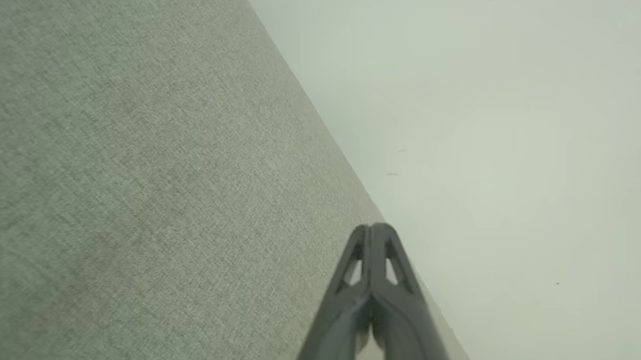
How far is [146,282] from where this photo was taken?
0.184 meters

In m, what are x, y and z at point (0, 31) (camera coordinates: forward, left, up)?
(0.179, 0.136, 0.063)

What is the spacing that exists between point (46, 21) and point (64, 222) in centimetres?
10.4

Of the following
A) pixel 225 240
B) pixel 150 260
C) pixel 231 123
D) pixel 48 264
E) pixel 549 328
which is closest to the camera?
pixel 48 264

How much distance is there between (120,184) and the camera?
196 mm

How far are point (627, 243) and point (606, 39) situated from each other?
0.388 m

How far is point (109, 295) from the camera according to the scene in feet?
0.552

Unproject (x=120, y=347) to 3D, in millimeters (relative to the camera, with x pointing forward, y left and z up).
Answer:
(162, 85, -71)

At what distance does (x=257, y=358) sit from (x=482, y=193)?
0.540 metres

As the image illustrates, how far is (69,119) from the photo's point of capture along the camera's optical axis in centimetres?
18.8

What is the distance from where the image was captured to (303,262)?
1.002ft

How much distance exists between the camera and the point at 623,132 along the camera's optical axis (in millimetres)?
563

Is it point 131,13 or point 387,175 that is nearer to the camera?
point 131,13

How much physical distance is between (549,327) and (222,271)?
82.1 centimetres

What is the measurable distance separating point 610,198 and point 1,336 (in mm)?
788

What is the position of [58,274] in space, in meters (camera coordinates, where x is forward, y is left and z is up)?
(0.156, 0.103, -0.038)

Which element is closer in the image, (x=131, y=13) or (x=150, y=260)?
(x=150, y=260)

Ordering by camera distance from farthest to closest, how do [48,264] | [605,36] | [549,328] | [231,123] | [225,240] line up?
[549,328]
[605,36]
[231,123]
[225,240]
[48,264]

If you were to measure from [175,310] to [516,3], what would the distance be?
0.566 meters

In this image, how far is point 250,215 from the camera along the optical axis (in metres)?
0.273

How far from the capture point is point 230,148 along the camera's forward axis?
0.941 ft

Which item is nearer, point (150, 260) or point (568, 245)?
point (150, 260)

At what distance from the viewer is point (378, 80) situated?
591mm
